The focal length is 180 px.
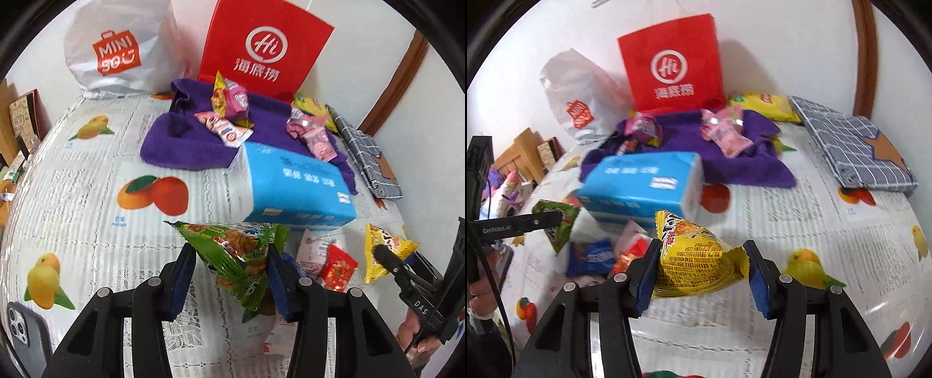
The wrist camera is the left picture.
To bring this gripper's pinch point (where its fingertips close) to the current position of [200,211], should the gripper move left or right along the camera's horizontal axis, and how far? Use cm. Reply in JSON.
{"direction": "left", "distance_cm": 3.2}

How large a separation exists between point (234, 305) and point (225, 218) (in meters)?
0.093

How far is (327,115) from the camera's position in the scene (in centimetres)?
42.2

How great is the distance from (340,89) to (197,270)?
0.669 metres

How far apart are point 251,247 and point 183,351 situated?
0.115 metres

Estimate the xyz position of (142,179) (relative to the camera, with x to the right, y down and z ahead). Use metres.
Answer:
(-0.102, -0.026, 0.190)

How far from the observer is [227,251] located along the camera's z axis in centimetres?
9.4

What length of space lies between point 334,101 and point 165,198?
63.2 cm

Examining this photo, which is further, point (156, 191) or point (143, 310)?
point (156, 191)

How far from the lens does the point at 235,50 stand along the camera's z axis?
253 mm

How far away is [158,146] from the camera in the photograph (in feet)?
0.619

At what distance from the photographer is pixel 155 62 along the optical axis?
0.735 feet

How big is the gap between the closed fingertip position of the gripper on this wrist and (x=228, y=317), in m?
0.070

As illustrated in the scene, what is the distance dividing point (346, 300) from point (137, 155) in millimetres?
251

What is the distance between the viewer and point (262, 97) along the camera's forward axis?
335 millimetres

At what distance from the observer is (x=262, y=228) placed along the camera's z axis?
0.113m

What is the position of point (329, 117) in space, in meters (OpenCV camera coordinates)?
(0.298, -0.251, 0.426)

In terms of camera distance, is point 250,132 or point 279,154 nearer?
point 279,154

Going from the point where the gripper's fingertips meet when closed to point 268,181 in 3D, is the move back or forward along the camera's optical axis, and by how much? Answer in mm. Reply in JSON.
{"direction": "forward", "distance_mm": 32}

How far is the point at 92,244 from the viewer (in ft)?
0.446

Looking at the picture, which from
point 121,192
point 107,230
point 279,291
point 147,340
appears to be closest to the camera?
point 147,340

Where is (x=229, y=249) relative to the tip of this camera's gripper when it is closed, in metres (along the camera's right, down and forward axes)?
(0.001, -0.009, -0.037)

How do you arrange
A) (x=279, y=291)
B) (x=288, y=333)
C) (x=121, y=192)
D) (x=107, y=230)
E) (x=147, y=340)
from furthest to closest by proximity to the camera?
(x=121, y=192), (x=107, y=230), (x=288, y=333), (x=279, y=291), (x=147, y=340)

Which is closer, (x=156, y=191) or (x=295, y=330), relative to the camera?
(x=295, y=330)

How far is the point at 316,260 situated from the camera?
184 mm

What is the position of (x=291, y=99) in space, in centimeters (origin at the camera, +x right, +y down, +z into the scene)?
(14.8, -24.5, 35.5)

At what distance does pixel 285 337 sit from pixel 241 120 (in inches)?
12.02
